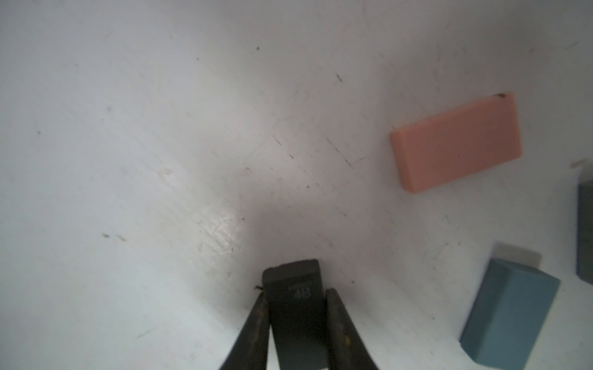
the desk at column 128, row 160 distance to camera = 79 millimetres
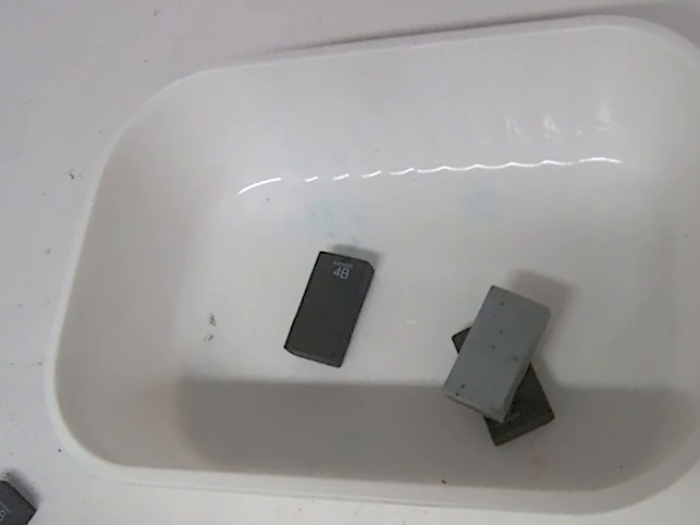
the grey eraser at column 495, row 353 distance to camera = 270 millimetres
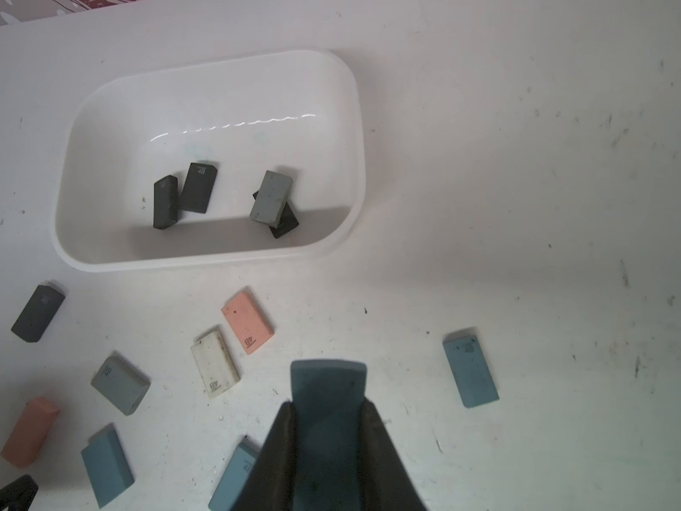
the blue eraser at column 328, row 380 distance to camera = 89 millimetres
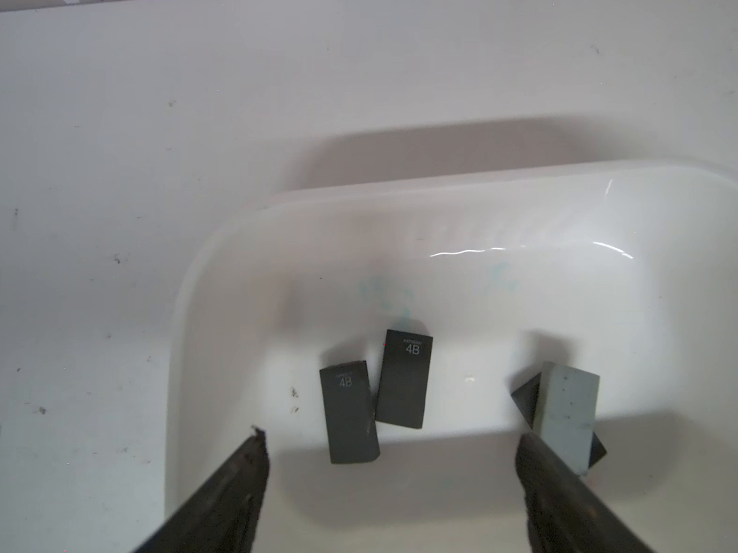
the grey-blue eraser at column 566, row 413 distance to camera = 146 millimetres
